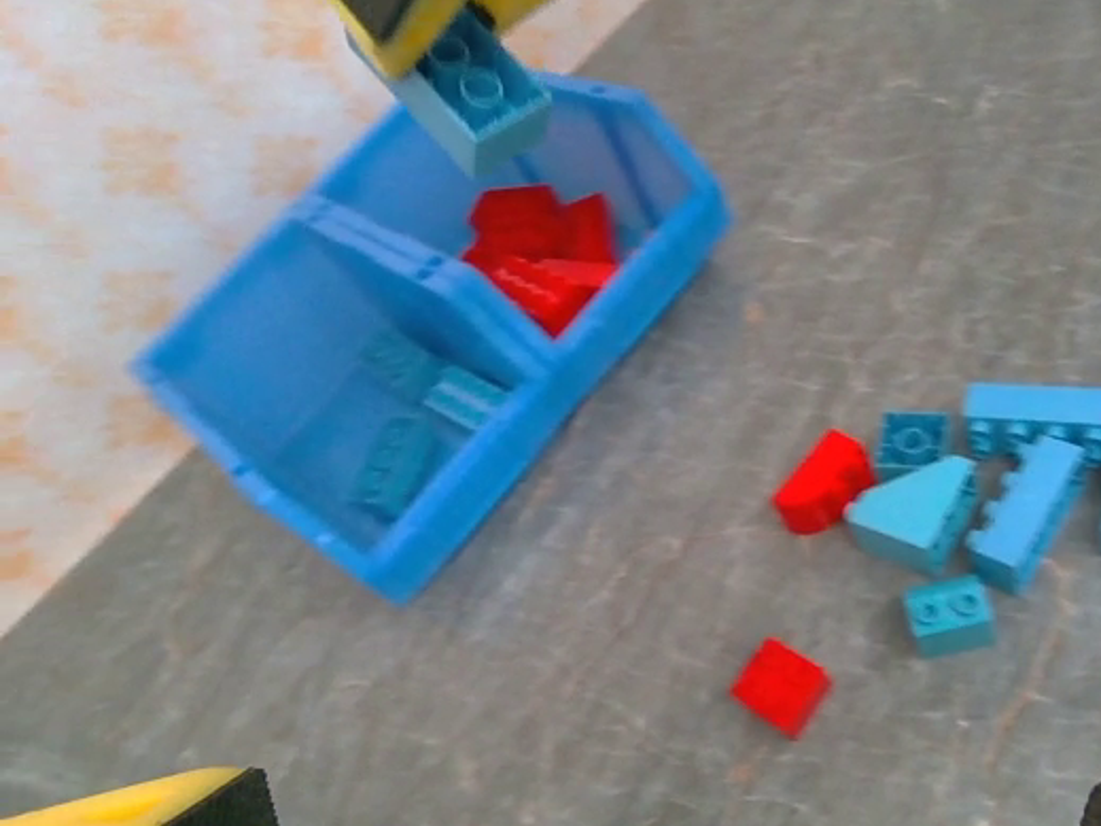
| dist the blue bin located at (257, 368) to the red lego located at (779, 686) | 42.7 cm |
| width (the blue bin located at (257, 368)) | 30.1 cm |
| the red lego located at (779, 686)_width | 3.3 cm |
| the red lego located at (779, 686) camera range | 36.4 cm |
